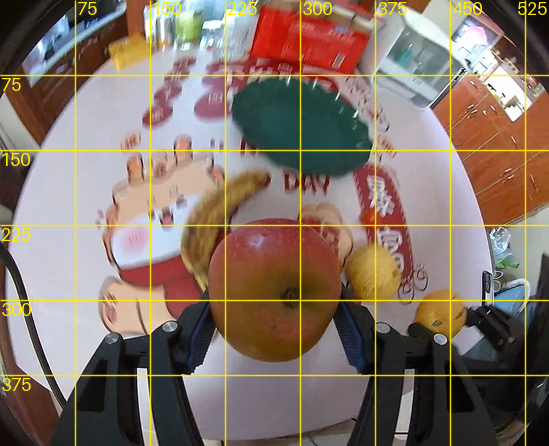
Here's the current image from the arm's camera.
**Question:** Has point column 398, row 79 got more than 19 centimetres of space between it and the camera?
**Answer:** yes

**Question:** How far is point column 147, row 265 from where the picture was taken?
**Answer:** approximately 20.6 centimetres

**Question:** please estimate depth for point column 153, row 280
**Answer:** approximately 20.3 centimetres

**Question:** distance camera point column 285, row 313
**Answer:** approximately 7.8 centimetres

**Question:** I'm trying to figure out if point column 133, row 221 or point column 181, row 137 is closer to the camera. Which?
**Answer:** point column 133, row 221

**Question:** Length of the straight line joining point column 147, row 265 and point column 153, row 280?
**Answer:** approximately 2.0 centimetres

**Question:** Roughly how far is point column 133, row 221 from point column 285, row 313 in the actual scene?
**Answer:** approximately 22.8 centimetres

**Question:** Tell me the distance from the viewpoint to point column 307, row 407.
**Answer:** approximately 19.0 centimetres

